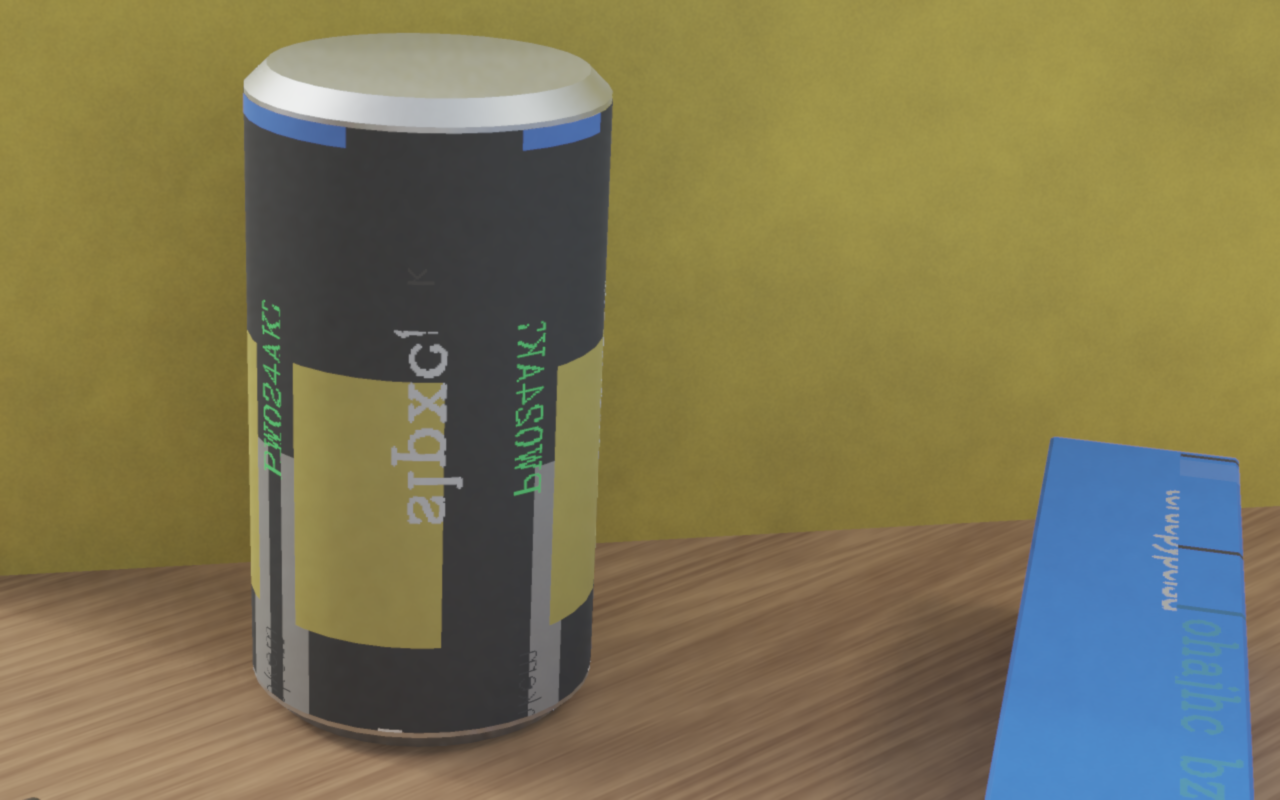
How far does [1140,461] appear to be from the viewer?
18.11 inches

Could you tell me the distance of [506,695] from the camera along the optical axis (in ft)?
1.364

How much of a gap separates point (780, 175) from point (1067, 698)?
168 millimetres

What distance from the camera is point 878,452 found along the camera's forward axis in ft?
1.706

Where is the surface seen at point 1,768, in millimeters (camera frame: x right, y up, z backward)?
(-114, -66, -404)

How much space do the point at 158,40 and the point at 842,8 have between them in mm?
143

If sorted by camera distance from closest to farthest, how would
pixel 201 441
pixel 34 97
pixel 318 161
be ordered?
pixel 318 161 < pixel 34 97 < pixel 201 441

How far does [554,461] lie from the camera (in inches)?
16.03

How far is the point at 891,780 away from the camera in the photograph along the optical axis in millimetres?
414

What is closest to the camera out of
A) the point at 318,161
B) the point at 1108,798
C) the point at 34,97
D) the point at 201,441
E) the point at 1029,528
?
the point at 1108,798

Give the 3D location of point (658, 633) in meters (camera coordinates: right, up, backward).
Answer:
(0.004, -0.048, -0.468)

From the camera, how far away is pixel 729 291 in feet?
1.633

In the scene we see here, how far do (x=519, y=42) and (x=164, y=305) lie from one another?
0.100m

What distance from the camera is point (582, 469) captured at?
41.6 cm

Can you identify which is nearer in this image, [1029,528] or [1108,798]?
[1108,798]

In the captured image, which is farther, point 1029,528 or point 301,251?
point 1029,528

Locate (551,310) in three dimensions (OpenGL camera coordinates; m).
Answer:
(-0.016, 0.016, -0.396)

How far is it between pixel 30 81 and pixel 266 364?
0.296 ft

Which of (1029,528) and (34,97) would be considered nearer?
(34,97)

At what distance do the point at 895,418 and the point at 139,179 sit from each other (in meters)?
0.178

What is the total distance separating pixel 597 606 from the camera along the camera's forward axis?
479 mm

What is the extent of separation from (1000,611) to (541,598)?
0.393 ft

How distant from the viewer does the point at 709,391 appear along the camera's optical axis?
0.505 metres
